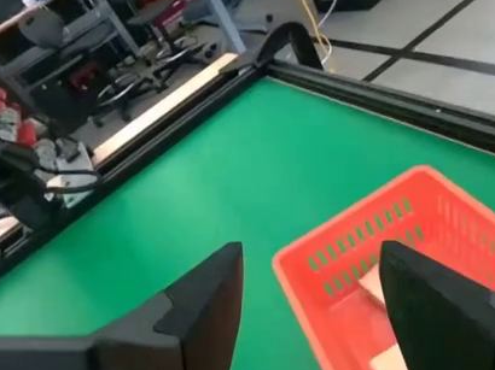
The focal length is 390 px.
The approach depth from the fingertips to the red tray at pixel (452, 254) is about 4.5 in.
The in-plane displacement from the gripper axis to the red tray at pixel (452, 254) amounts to 3.9 in to the right and 2.5 in down.
